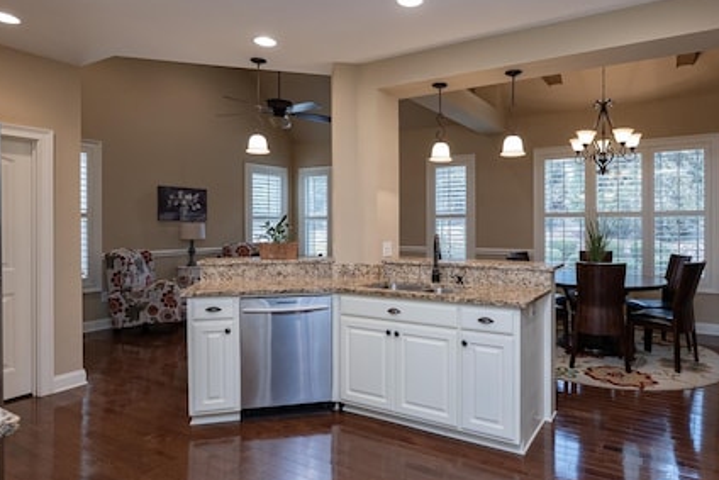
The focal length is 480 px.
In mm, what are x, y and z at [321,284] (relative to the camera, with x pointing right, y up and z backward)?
(-252, -313, -3602)

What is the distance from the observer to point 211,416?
340cm

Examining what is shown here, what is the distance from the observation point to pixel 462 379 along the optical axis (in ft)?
9.43

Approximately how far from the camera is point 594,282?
12.7ft

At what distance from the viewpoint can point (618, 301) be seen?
3818 millimetres

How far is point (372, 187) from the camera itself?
12.6ft

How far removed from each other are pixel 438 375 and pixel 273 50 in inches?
102

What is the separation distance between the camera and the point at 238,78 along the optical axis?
8031 mm

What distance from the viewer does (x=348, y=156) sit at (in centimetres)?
388

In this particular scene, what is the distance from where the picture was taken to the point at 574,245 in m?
6.03

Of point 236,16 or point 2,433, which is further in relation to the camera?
point 236,16

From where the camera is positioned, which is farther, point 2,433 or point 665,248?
point 665,248

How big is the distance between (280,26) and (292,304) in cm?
183

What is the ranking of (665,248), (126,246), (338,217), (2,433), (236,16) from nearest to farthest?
(2,433) < (236,16) < (338,217) < (665,248) < (126,246)

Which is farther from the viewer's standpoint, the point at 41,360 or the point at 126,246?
the point at 126,246

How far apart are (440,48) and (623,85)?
310 cm

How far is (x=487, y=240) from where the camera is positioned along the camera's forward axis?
6.75 m

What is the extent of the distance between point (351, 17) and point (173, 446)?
9.13 ft

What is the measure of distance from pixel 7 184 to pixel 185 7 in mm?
2005

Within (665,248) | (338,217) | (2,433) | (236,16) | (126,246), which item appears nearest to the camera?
(2,433)

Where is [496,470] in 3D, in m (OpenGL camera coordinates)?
(0.74, -1.22, -2.56)

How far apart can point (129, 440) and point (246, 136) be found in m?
5.78

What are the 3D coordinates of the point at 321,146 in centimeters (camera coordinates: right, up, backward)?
(-63, 168, -873)
